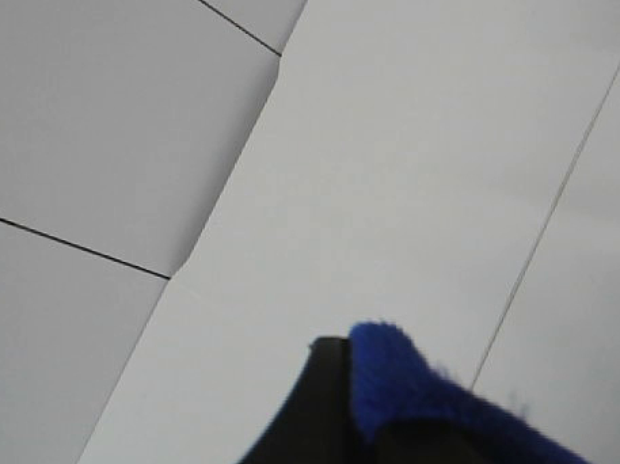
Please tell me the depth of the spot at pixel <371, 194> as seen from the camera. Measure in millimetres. 798 mm
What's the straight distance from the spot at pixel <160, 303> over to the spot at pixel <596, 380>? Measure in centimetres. 73.4 cm
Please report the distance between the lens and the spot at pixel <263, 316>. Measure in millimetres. 874 mm
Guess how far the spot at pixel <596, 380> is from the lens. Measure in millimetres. 519 mm
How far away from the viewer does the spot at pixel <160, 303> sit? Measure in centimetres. 109.1 cm
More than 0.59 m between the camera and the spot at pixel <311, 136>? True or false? True
